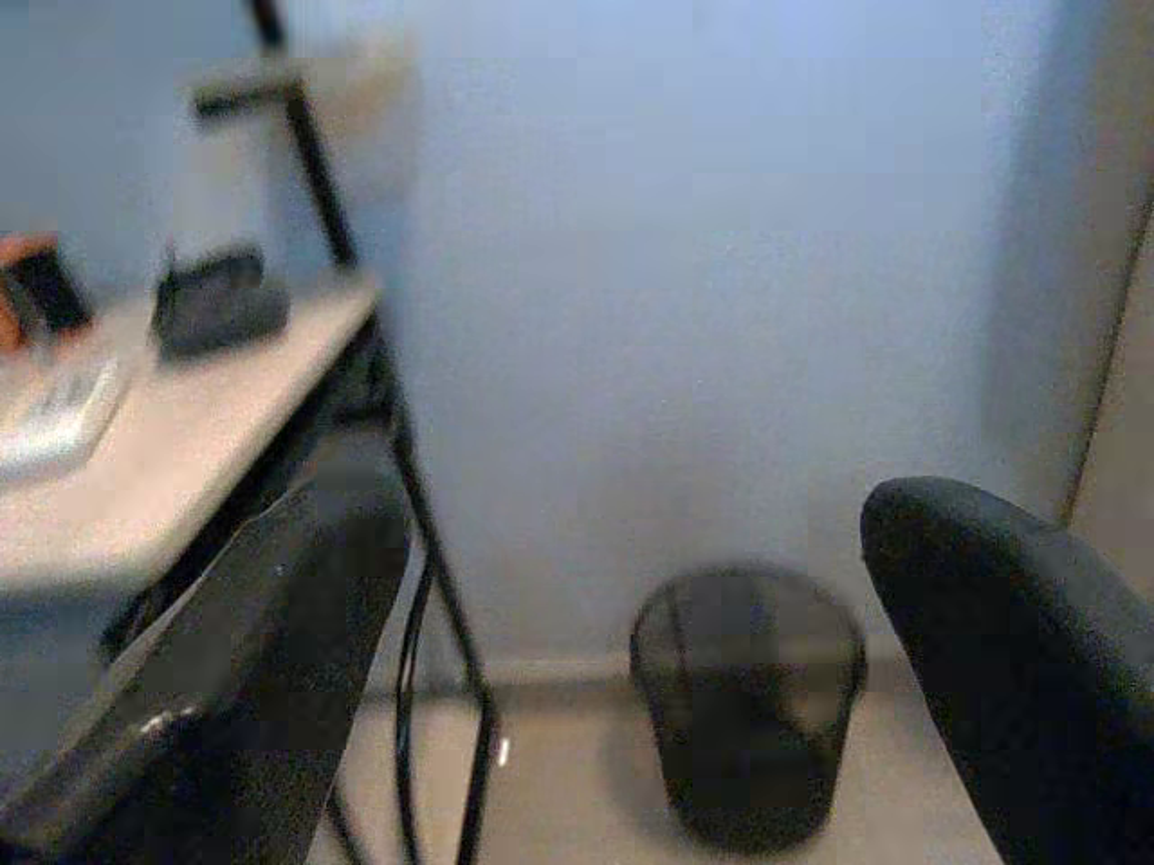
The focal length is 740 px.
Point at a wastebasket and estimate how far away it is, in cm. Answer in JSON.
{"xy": [749, 721], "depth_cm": 92.2}
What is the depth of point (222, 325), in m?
0.54
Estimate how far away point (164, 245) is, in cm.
66.1
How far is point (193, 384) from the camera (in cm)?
49.2
